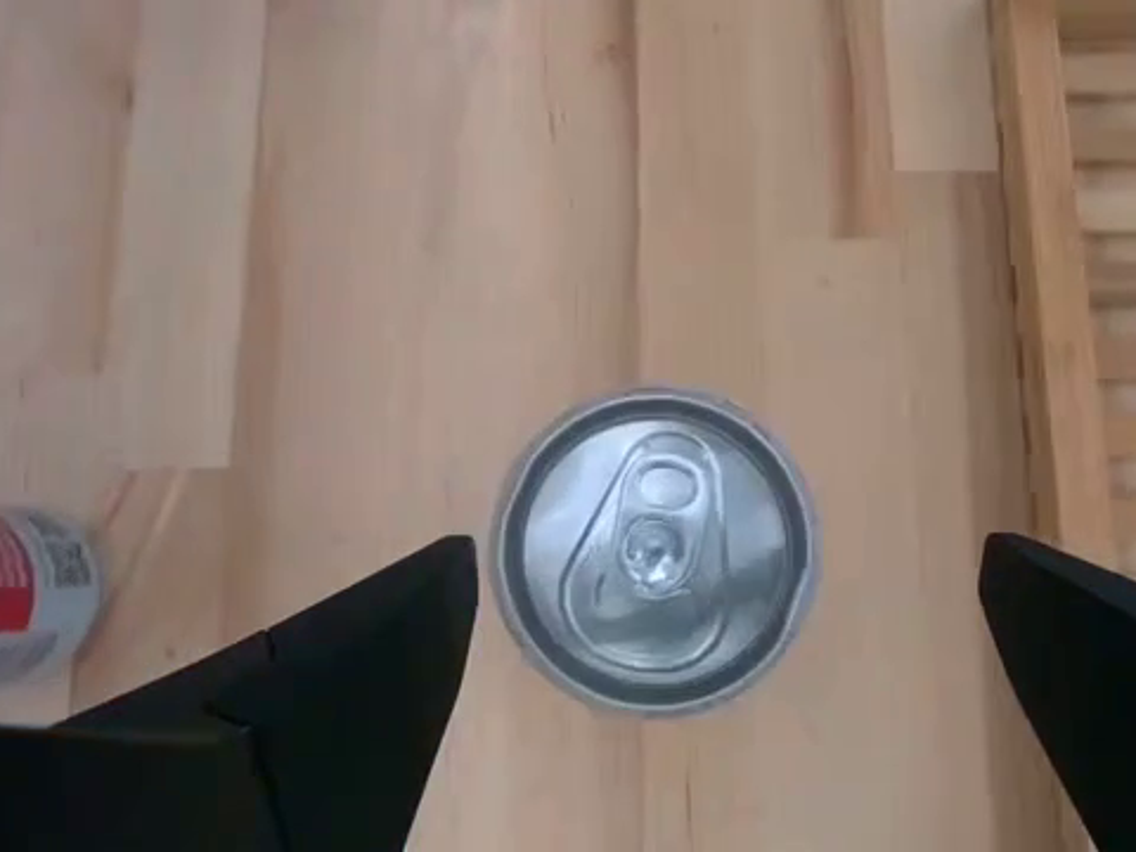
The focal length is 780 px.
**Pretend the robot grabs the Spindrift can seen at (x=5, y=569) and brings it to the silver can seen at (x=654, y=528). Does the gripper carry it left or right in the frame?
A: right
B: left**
A

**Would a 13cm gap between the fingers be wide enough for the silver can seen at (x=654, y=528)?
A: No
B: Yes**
B

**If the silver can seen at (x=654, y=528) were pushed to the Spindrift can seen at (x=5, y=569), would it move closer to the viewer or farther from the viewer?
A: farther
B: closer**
A

